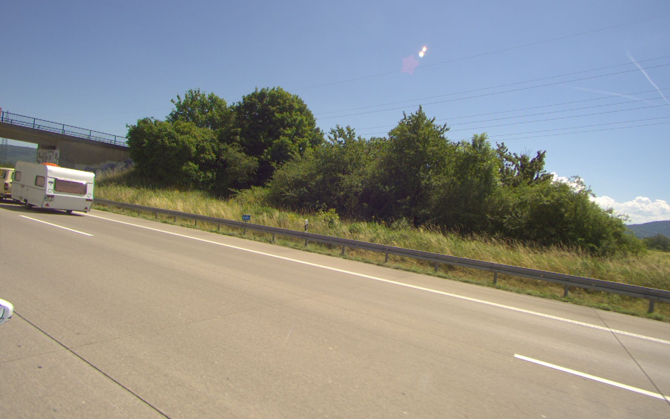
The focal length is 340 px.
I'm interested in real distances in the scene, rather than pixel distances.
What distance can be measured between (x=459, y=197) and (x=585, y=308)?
11.2 metres

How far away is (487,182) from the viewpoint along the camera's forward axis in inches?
777

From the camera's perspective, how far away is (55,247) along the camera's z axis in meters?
8.13

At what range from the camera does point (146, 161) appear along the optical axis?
119ft

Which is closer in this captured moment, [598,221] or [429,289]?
[429,289]

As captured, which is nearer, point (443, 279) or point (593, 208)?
point (443, 279)

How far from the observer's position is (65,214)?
17.4 meters

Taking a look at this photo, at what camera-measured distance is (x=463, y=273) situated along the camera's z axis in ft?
46.7

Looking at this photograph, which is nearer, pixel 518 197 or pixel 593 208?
pixel 593 208

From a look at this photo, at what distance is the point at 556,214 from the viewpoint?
18.1 metres

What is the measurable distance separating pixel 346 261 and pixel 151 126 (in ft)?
104

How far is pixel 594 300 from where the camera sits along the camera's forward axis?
11594mm

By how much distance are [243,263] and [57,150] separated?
40655mm

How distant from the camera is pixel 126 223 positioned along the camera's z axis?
55.0 feet

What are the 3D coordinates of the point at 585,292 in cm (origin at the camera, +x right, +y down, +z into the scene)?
(880, 248, 1217)

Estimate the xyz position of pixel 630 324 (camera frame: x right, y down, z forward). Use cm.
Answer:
(688, 238, 806)

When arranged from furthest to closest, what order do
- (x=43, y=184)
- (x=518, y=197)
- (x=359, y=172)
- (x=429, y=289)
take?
(x=359, y=172)
(x=518, y=197)
(x=43, y=184)
(x=429, y=289)

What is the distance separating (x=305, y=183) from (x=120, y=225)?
13.2 m

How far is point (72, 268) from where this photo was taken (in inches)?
248

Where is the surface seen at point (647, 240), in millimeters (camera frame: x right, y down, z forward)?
(15779, 1069, 17462)

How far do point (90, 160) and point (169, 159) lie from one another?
10935 millimetres

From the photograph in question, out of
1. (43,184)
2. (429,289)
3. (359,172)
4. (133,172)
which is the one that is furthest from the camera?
(133,172)

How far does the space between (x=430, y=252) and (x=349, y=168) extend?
39.0 feet
